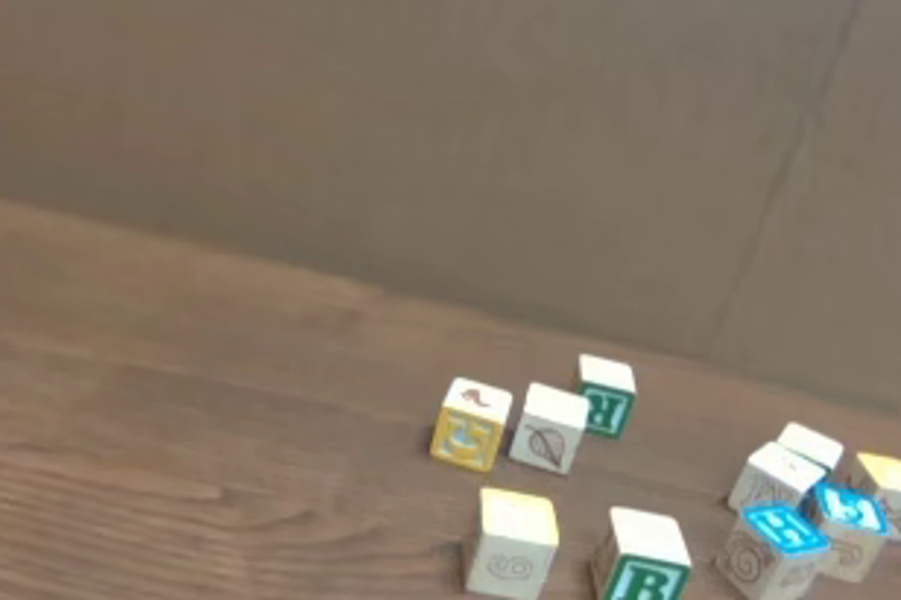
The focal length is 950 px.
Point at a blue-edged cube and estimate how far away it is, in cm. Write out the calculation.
Pixel: (776, 548)
Edges: (738, 520), (808, 591)
Span in the image = √((808 − 738)² + (591 − 520)²) = 100 px
Real span ≈ 4.3 cm
Depth = focal length × real span / span in the image = 950 × 4.3 / 100 = 40.9 cm
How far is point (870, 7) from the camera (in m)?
0.526
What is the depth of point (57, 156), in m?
0.655
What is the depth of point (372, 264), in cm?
65.1
